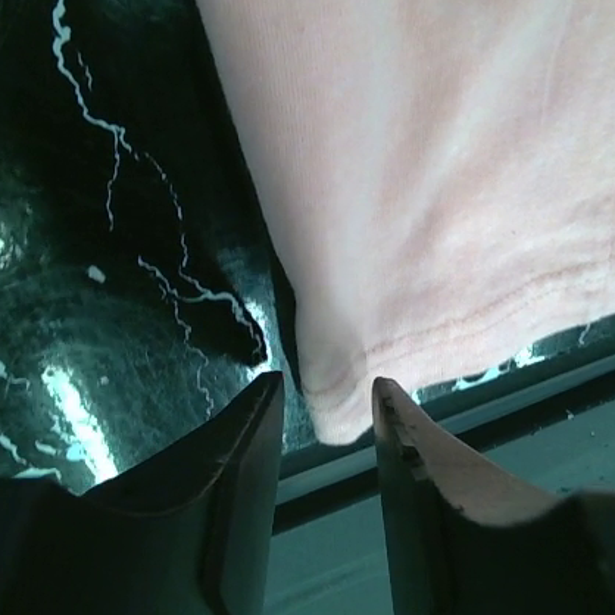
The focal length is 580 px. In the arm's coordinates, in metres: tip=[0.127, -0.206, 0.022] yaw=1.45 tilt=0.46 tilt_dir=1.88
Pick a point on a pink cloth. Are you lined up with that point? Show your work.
Pink cloth: at (506, 150)
Where the gripper would land: (324, 383)
Error right in the image ≈ 0.051 m
Error up in the image ≈ 0.053 m
Image right, in the arm's axes = (cos(yaw), sin(yaw)) = (cos(1.45), sin(1.45)) = (0.121, 0.993)
Image up, in the arm's axes = (-sin(yaw), cos(yaw)) = (-0.993, 0.121)
Move = error right × image right + error up × image up = 0.051 × (0.121, 0.993) + 0.053 × (-0.993, 0.121) = (-0.046, 0.057) m
New position = tip + move = (0.127, -0.206) + (-0.046, 0.057) = (0.081, -0.149) m
Distance to move = √((-0.046)² + 0.057²) = 0.073 m
Lined up (within 0.02 m)? 0.073 ≥ 0.02, so no
